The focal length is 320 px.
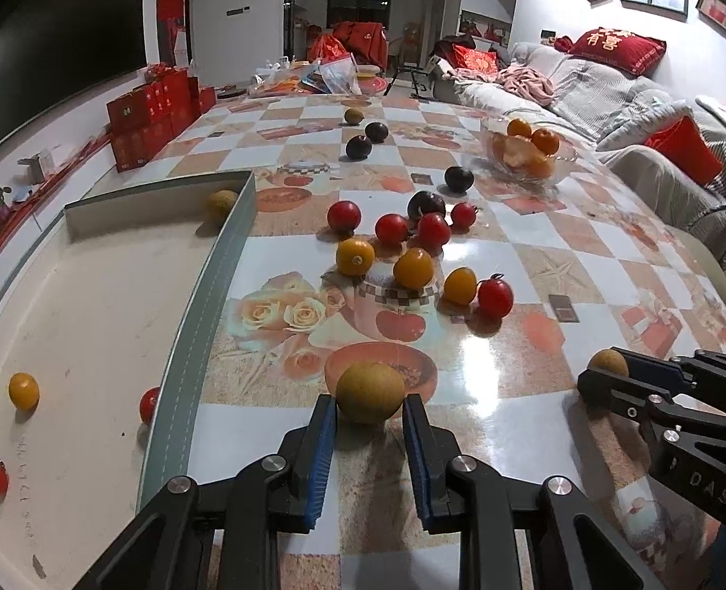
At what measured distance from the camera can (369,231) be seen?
8.53 inches

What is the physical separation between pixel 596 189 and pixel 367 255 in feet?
1.318

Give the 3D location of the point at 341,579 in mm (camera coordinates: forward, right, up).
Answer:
(76, -8, -98)

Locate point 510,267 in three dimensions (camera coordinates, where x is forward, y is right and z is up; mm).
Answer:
(202, 102, 21)

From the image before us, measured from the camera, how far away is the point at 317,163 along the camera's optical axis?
0.294 meters

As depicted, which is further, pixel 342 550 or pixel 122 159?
pixel 122 159

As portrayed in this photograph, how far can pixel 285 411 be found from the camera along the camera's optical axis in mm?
126

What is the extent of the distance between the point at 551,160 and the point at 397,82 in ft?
8.660

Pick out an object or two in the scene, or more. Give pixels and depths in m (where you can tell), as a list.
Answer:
- yellow tomato (23, 391)
- grey-green wall (198, 331): 0.122 m
- brownish-green round fruit (369, 392): 0.107 m
- brown fruit (222, 200): 0.195 m

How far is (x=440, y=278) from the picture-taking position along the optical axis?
0.189 metres

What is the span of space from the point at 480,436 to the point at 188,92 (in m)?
2.878

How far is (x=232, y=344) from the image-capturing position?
0.147 meters

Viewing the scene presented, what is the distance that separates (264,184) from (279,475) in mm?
251

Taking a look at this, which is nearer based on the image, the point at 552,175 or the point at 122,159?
the point at 552,175

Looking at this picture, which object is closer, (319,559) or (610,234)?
(319,559)

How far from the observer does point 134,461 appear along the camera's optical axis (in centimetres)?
9.4

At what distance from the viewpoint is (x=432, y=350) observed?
6.01 inches

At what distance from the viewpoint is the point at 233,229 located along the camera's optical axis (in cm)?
16.8
